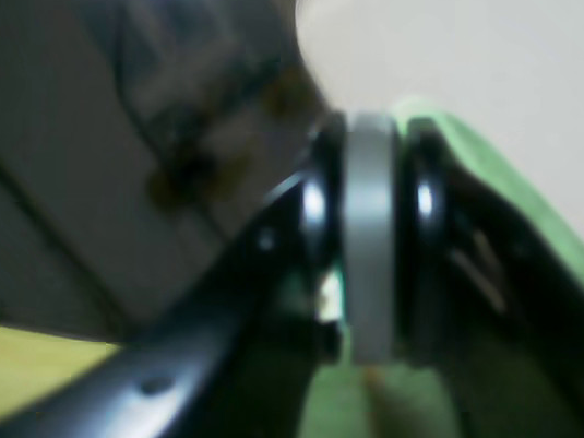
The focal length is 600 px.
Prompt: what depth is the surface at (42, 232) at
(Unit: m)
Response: around 2.517 m

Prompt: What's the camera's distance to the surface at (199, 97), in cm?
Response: around 265.4 cm

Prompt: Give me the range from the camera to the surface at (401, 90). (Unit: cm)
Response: around 60.7 cm

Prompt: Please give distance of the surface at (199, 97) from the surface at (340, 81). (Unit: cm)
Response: around 208.4 cm

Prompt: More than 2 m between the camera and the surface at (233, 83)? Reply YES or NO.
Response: YES

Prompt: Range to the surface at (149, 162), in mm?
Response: around 2614 mm

